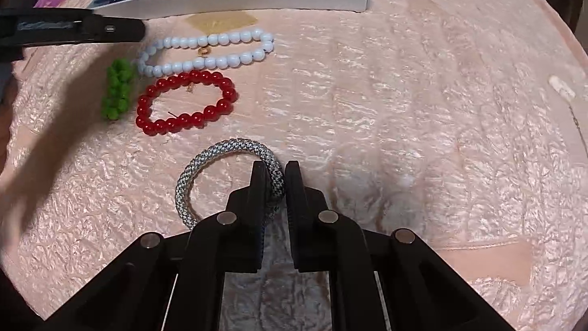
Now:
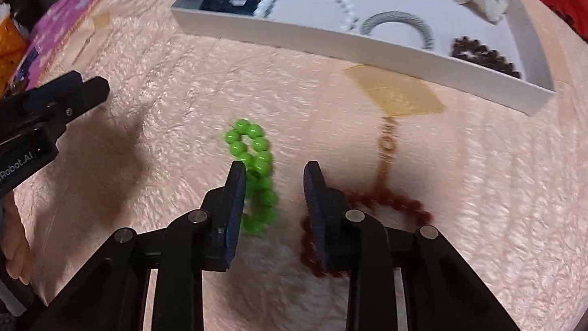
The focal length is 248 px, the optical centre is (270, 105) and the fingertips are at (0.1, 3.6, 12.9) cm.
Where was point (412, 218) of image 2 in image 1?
[219, 88]
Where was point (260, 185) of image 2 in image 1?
[119, 90]
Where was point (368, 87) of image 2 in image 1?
[198, 24]
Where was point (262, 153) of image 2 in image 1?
[124, 75]
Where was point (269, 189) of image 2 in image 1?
[123, 90]
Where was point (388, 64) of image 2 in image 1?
[216, 6]
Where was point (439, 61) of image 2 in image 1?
out of view
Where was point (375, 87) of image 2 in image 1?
[203, 22]
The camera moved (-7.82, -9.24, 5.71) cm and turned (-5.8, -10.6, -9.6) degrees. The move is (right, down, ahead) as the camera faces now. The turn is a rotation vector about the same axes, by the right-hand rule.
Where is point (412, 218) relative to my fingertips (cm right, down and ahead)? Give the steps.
Match in image 1: (219, 88)
Lens distortion: too large to triangulate
Depth by eye ≈ 11.0 cm
Right of the camera ≈ 7.9 cm
Down from the camera ≈ 6.2 cm
From the fingertips = (right, down, depth) - fingertips = (7.9, 6.2, 11.0) - (0.1, 3.6, 12.9) = (7.8, 2.6, -1.9) cm
Would closing now pinch that exact spot? no
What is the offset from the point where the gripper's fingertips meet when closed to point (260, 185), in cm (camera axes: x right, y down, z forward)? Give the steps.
Match in image 1: (119, 90)
Lens distortion: large, but it has little effect on this depth
Without the rotation = (119, 90) rotated by (5.8, 10.6, 9.6) degrees = (180, 47)
Shift in y = 47 - 185 = -138 px
Pixels from centre = 47 - 105 = -58 px
Depth = (focal length · move down - pixels from centre · move ahead) / shift = (248 · (-9.24) - (-58) · 5.71) / (-138) = (-2291.52 - (-331.18)) / (-138) = -1960.34 / (-138) = 14.2 cm
Right of the camera ≈ -0.6 cm
Down from the camera ≈ 4.8 cm
From the fingertips = (right, down, depth) - fingertips = (-0.6, 4.8, 14.2) - (0.1, 3.6, 12.9) = (-0.7, 1.2, 1.3) cm
Would closing now pinch that exact spot? maybe
